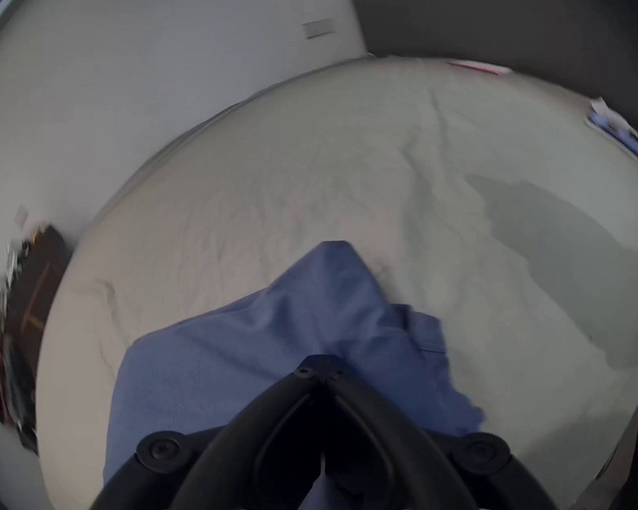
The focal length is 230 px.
Subtracting the depth of pixel x=493, y=303 from that of pixel x=487, y=176 gives 6.5 cm.
The estimated depth of pixel x=206, y=170 from the camera is 42.4 cm.
Pixel x=478, y=234 is more remote from the camera than pixel x=379, y=405 by 8.2 cm.
